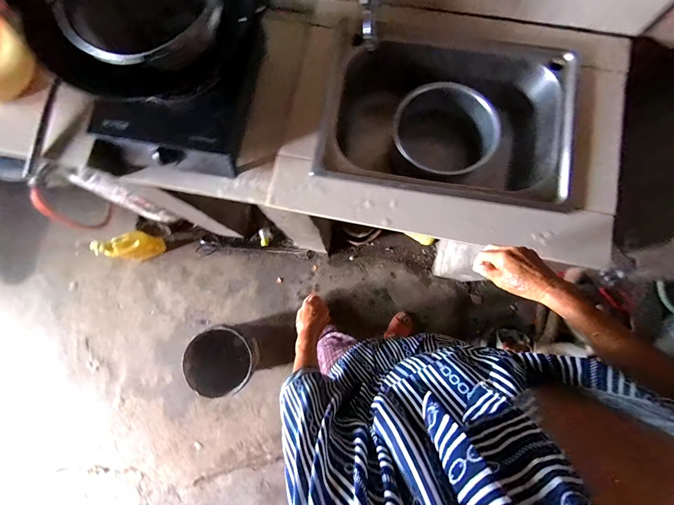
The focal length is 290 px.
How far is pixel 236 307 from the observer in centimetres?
125.2

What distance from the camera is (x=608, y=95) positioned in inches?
23.49

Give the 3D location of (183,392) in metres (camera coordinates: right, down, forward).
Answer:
(-0.642, 0.584, 1.214)

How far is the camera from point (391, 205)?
590 millimetres

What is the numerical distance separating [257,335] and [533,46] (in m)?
1.224

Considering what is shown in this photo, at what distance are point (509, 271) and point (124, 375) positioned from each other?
1495mm

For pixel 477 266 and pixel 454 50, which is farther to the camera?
pixel 454 50

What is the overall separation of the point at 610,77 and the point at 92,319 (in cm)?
187.5

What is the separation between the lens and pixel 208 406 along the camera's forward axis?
1.232m

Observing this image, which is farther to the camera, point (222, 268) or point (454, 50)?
point (222, 268)

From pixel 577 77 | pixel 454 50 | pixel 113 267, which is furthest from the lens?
pixel 113 267

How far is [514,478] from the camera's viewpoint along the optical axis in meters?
0.140

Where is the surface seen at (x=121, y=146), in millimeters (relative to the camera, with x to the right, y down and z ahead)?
(-433, -213, 583)

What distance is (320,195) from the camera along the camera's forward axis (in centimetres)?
59.6

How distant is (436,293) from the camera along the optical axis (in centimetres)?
127.7

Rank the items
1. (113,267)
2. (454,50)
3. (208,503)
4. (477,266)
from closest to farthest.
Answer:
(477,266) → (454,50) → (208,503) → (113,267)

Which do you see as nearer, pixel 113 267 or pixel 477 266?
pixel 477 266

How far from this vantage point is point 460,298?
126.1 centimetres

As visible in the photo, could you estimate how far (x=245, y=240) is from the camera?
1305mm

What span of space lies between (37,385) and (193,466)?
71.3cm

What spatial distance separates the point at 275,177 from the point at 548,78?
61.9 cm

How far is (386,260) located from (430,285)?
0.736ft

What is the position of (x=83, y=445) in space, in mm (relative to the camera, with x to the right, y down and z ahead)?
(-1024, 782, 1174)
